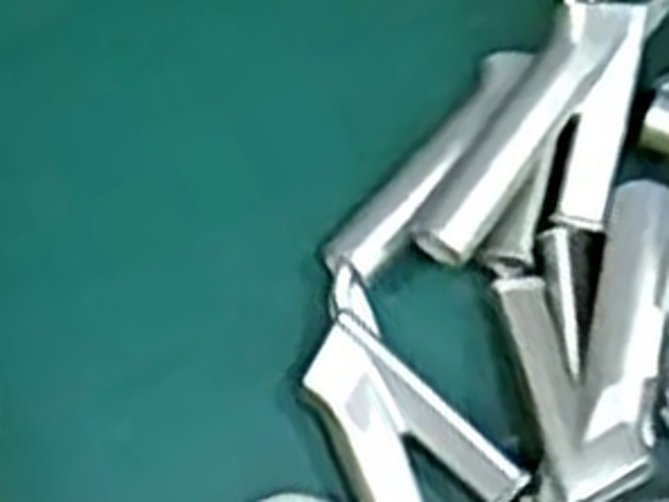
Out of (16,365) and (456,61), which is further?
(456,61)

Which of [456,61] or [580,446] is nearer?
[580,446]

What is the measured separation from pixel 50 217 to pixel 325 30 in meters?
0.060

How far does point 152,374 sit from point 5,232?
35mm

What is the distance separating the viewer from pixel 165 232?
28.7cm

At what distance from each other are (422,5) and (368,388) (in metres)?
0.074

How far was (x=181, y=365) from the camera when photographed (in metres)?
0.279

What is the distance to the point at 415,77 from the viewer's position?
300 millimetres

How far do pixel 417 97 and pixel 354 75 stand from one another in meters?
0.012

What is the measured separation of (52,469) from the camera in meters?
0.270

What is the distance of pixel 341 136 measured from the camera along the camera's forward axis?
0.967ft

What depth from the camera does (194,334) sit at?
28.1cm

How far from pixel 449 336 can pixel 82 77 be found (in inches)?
3.05

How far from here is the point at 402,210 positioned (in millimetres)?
282

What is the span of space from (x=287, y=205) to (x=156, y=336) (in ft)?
0.107

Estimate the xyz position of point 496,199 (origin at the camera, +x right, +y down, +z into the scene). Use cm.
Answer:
(2.6, -0.8, 27.8)

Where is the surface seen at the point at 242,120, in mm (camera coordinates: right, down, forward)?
(-16, -23, 294)

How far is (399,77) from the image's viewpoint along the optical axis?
0.299 m

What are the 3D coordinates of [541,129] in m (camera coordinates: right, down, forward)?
(0.034, -0.020, 0.283)

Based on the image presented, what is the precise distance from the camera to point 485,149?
281mm
